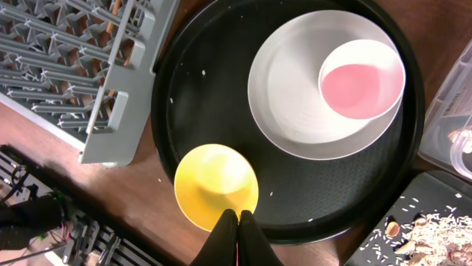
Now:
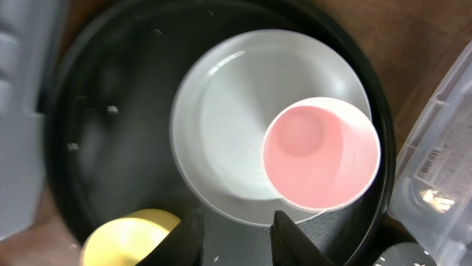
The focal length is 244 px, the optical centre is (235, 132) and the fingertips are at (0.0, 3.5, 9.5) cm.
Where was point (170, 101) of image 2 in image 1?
[247, 68]
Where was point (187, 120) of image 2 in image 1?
[258, 79]
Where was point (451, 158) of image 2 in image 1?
[467, 93]
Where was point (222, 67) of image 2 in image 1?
[285, 41]
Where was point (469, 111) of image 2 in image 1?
out of view
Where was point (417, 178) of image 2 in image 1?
[442, 117]
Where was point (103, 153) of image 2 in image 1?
[193, 107]
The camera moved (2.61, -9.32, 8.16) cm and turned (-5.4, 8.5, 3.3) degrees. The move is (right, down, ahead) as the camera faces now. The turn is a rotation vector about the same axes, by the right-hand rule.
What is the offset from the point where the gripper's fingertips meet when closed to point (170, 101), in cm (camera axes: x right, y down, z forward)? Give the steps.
In image 1: (247, 68)
Lens distortion: small
With the camera's turn undone = (247, 68) rotated by (5.4, -8.5, -3.3) degrees = (206, 43)
Parallax in y = 43 - 101 = -58 px
Pixels from centre = 43 - 132 = -89 px
Depth = (focal length * move down - pixels from centre * move ahead) / parallax = (244 * (-9.32) - (-89) * 8.16) / (-58) = (-2274.08 - (-726.24)) / (-58) = -1547.84 / (-58) = 26.7 cm
Right of the camera = (x - centre x) * depth / focal length = (170 - 235) * 26.7 / 244 = -7.1 cm
Down from the camera = (y - centre y) * depth / focal length = (101 - 132) * 26.7 / 244 = -3.4 cm
From the fingertips = (right, down, depth) - fingertips = (-7.1, -3.4, 26.7) - (0.0, 3.5, 9.5) = (-7.1, -6.9, 17.2) cm
Would closing now pinch that exact spot? no
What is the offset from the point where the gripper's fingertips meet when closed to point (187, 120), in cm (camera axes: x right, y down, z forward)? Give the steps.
In image 1: (258, 79)
Lens distortion: small
With the camera's turn undone = (258, 79) rotated by (5.4, -8.5, -3.3) degrees = (218, 54)
Parallax in y = 54 - 120 = -66 px
Pixels from centre = 54 - 132 = -78 px
Depth = (focal length * move down - pixels from centre * move ahead) / parallax = (244 * (-9.32) - (-78) * 8.16) / (-66) = (-2274.08 - (-636.48)) / (-66) = -1637.6 / (-66) = 24.8 cm
Right of the camera = (x - centre x) * depth / focal length = (187 - 235) * 24.8 / 244 = -4.9 cm
Down from the camera = (y - centre y) * depth / focal length = (120 - 132) * 24.8 / 244 = -1.2 cm
From the fingertips = (right, down, depth) - fingertips = (-4.9, -1.2, 24.8) - (0.0, 3.5, 9.5) = (-4.9, -4.7, 15.3) cm
Would closing now pinch that exact spot? no
